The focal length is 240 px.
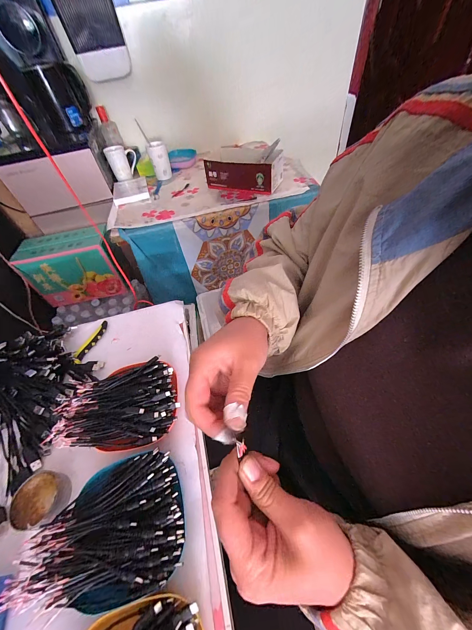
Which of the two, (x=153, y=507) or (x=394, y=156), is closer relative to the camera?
(x=394, y=156)

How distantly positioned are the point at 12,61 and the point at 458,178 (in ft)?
4.04

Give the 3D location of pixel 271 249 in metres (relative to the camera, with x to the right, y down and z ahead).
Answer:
(0.056, -0.101, 0.372)

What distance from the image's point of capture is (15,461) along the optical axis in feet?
1.21

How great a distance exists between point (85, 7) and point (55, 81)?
0.21 meters

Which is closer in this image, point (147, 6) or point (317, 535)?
point (317, 535)

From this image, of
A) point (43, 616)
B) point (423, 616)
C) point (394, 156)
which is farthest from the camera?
point (43, 616)

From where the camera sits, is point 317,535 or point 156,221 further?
point 156,221

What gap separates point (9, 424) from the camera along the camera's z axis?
402 mm

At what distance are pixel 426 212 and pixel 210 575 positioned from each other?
0.42 meters

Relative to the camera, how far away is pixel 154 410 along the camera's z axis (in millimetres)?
353

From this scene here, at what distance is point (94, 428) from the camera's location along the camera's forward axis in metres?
0.35

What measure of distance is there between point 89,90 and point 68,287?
2.229 ft

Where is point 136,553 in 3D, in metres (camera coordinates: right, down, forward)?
(-0.106, 0.254, 0.255)

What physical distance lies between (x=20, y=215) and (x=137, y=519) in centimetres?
105.3

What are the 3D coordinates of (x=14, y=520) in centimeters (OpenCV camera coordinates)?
(-28.3, 26.2, 30.5)

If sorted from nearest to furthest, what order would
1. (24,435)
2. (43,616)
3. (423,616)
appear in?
(423,616)
(43,616)
(24,435)

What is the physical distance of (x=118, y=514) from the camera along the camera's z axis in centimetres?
28.0

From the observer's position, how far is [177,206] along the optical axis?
81.7 centimetres

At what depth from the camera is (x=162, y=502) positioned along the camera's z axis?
0.933 feet

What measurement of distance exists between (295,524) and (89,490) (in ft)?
0.95

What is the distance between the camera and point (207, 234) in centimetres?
80.0

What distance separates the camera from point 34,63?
2.390 ft
